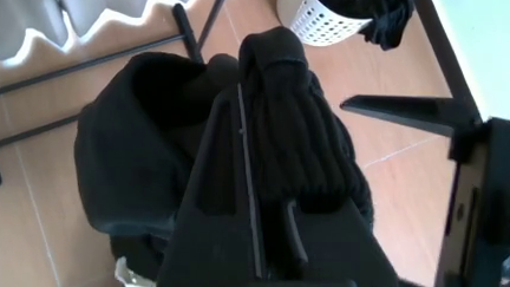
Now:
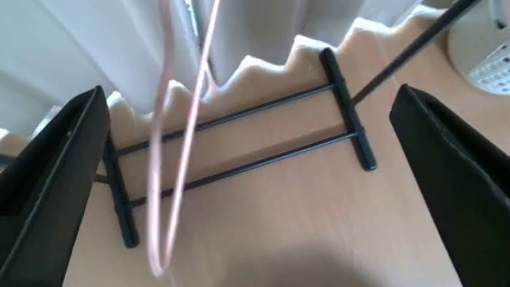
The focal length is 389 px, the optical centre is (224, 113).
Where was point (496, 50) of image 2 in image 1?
[301, 5]
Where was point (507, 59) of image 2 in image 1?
[309, 12]
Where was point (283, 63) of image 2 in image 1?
[139, 16]
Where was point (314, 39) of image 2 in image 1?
out of view
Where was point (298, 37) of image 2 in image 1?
out of view
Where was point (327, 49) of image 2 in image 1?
[178, 4]
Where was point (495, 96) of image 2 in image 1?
[311, 47]
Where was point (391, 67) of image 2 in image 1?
[213, 10]
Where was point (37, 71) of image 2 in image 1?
out of view
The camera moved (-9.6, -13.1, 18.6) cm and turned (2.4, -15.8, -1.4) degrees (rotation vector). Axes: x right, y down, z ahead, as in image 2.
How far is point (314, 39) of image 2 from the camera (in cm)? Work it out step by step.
In image 1: out of view, so can't triangulate
Estimated depth ≈ 123.5 cm
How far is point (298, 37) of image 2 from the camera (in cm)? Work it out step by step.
In image 1: out of view, so can't triangulate
Estimated depth ≈ 126.0 cm
